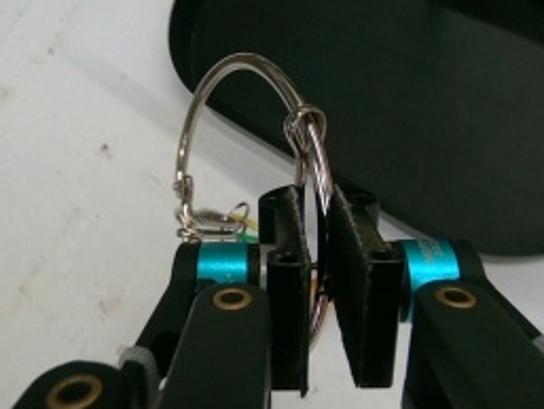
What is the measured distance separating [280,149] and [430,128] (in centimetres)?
9.1

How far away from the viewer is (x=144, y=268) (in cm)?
30.6

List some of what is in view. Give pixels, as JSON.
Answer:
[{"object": "ring", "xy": [242, 134]}]

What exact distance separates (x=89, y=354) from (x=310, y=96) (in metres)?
0.22

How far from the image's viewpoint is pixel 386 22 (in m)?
0.29

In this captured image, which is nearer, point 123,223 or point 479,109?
point 479,109

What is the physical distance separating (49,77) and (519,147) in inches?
13.78

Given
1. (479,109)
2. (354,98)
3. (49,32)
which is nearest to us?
(479,109)

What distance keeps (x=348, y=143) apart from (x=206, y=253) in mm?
210

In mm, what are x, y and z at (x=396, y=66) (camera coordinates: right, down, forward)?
(77, -85, 285)

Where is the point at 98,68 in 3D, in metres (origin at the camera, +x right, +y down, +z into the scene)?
(-0.137, -0.107, 0.362)

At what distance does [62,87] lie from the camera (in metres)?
0.37

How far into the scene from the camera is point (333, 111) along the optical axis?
0.955ft

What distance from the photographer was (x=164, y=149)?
0.32m

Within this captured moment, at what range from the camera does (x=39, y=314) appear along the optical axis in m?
0.32

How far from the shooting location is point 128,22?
364 millimetres

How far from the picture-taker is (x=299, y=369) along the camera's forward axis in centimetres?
8.2

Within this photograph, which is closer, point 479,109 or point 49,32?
point 479,109
